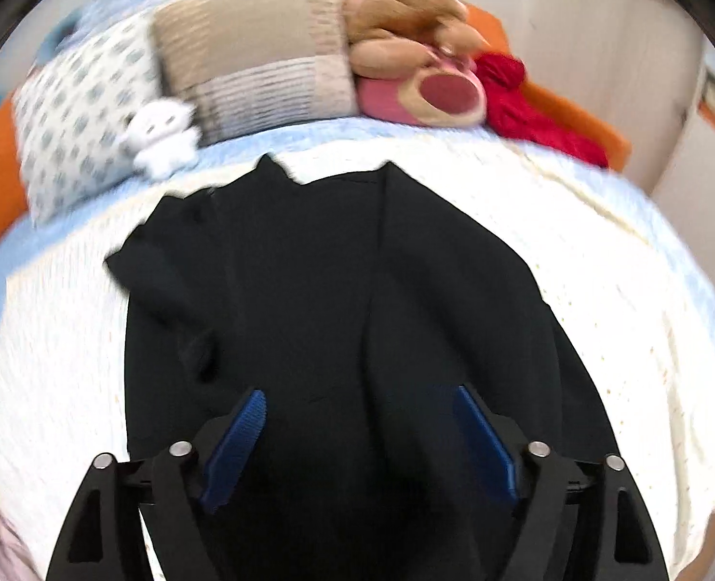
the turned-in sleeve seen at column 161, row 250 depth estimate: 27.8 centimetres
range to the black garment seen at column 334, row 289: 25.5 centimetres
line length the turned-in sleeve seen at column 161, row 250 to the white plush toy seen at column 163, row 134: 29.1 centimetres
